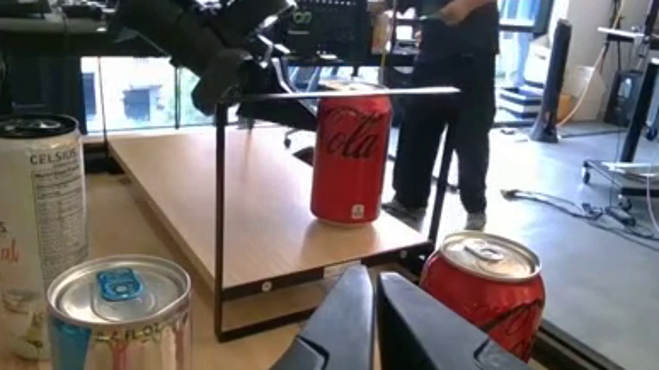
Before I do anything, I need to know how wide the red cola can near (x=355, y=118) is. In centimetres, please.
Answer: around 6.0 centimetres
Checking: how far is the white can near (x=29, y=144) from my camera right now (centimetres)?
Answer: around 31.2 centimetres
How long is the red cola can near (x=355, y=118), measured along its longest visible side (centimetres)?
Answer: around 10.9 centimetres
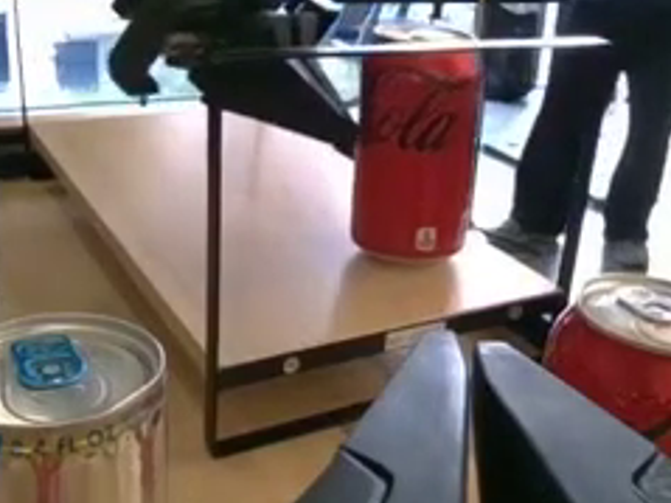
Checking: how far is the blue can near (x=51, y=383) from my camera right now (centimetres)?
Answer: around 20.7 centimetres
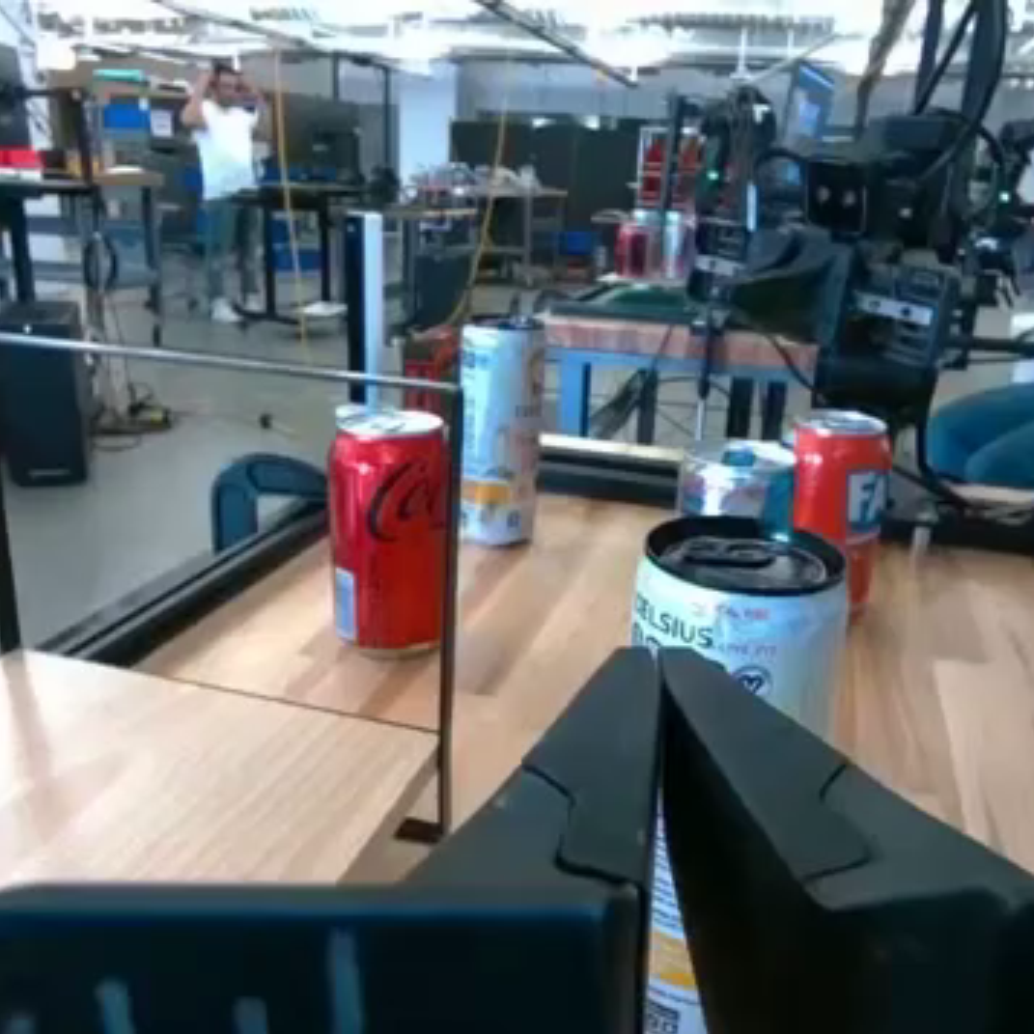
Checking: how far is the red can near (x=389, y=482) from my camera right now (centimetres)?
Answer: around 46.7 centimetres
